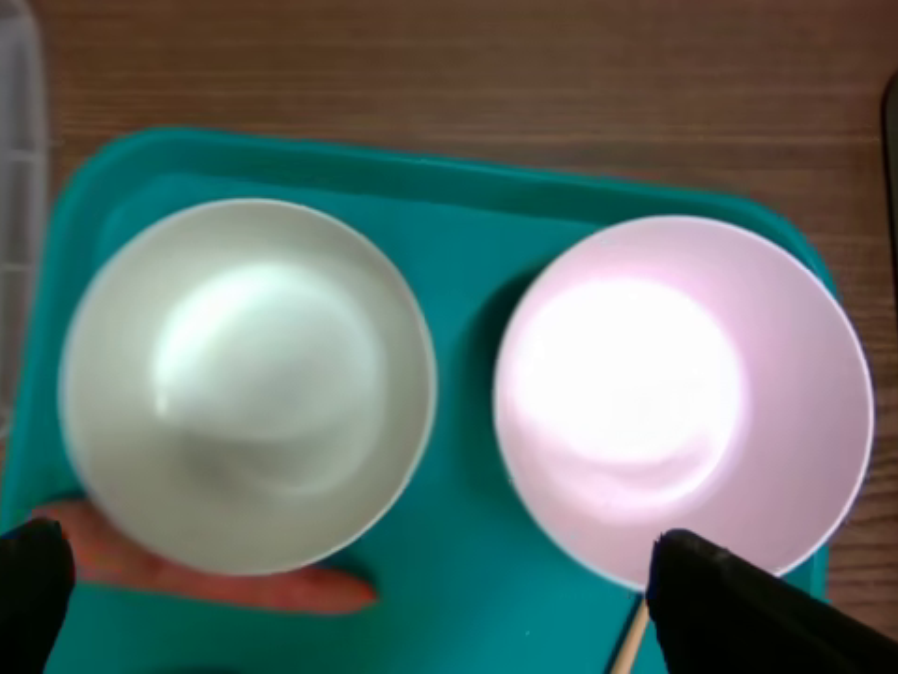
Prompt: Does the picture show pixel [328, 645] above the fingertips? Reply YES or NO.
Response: NO.

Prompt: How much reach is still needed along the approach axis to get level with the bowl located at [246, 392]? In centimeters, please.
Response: Still 13 cm.

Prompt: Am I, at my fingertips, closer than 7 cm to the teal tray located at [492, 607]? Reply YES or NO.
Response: NO.

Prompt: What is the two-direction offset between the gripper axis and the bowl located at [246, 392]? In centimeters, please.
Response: Move 4 cm to the left and 5 cm down.

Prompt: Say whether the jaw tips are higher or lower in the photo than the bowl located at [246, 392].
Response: The jaw tips are lower in the photo.

